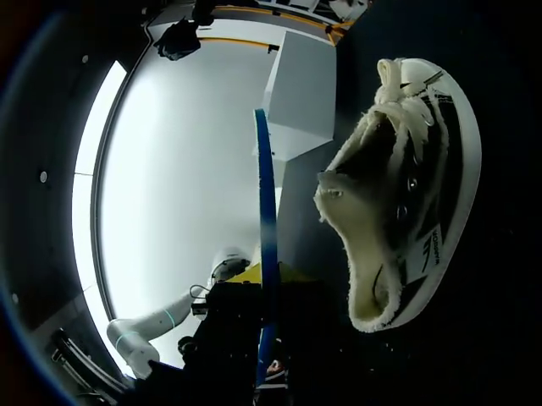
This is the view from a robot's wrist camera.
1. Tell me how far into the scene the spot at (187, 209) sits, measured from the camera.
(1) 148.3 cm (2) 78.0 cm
1
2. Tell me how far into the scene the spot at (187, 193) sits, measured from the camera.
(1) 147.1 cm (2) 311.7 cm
1
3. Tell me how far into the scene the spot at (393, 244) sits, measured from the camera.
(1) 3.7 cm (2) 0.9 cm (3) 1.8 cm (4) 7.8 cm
4
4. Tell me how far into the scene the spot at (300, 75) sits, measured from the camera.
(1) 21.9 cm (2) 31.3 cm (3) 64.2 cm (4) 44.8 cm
2
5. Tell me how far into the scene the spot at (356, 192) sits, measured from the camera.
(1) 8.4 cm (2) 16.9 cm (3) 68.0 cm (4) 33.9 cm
1
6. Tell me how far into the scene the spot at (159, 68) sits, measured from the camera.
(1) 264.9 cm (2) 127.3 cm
2
